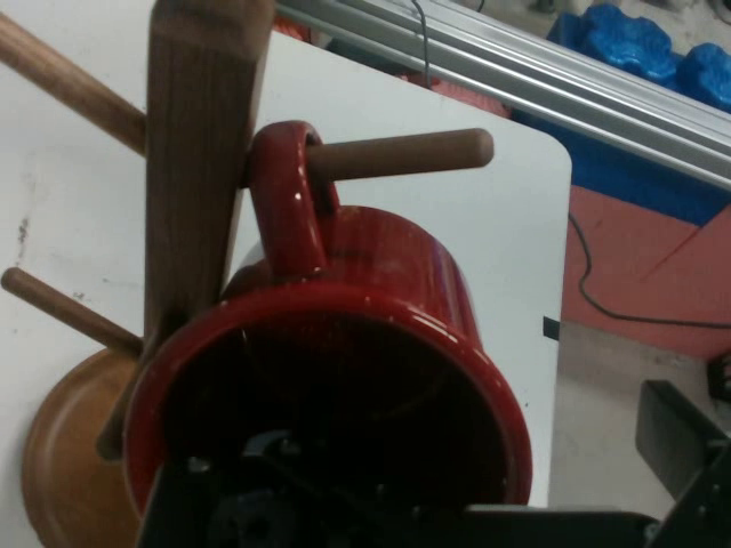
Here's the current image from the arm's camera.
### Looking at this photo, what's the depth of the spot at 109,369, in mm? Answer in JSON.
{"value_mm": 406}

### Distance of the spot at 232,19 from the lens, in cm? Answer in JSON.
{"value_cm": 13.4}

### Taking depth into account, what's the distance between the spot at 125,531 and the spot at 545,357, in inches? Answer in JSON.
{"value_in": 12.1}

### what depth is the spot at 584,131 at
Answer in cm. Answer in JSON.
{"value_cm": 84.8}

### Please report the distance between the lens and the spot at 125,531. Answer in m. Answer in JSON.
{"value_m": 0.367}

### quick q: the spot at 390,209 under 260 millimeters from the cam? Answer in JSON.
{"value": false}

